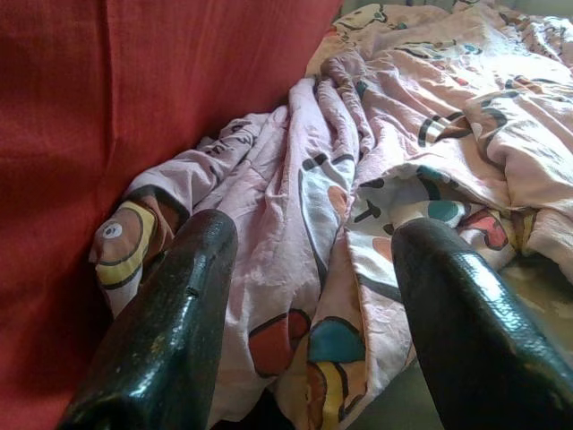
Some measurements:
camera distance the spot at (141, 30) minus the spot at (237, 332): -66 millimetres
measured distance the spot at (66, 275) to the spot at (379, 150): 360 millimetres
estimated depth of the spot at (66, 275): 223 millimetres
